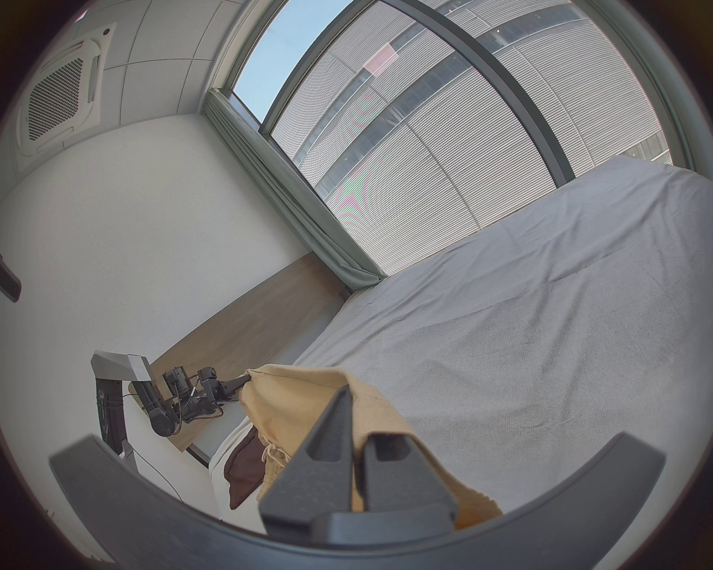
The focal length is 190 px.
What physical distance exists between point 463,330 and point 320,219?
3.857ft

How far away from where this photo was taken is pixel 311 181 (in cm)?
135.9

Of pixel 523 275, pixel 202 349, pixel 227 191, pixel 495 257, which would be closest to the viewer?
pixel 523 275

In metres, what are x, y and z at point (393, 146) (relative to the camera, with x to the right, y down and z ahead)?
(0.227, -0.842, 1.005)

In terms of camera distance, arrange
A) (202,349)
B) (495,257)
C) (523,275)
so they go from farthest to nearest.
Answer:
(202,349), (495,257), (523,275)

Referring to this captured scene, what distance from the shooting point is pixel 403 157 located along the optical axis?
1013 mm

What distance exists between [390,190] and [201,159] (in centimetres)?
156.6

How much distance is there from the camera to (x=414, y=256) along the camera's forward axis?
1274mm

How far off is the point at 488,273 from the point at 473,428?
1.548 ft

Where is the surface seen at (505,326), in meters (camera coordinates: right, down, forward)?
(0.311, 0.085, 0.333)

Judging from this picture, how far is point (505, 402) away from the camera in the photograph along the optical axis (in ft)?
0.700

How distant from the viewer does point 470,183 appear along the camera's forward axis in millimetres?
916

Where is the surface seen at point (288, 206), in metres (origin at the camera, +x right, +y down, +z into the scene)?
(-0.502, -0.588, 1.328)

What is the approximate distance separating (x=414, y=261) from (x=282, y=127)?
1.520 m

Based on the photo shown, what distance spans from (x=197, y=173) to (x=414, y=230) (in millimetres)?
1691

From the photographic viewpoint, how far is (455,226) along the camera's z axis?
1.070 m

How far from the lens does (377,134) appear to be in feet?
3.305

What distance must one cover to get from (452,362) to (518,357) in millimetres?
138

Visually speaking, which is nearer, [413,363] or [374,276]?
[413,363]

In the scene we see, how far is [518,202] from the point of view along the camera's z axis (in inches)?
32.76

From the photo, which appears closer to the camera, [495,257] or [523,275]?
[523,275]

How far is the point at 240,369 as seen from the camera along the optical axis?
855mm

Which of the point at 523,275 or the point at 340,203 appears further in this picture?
the point at 340,203
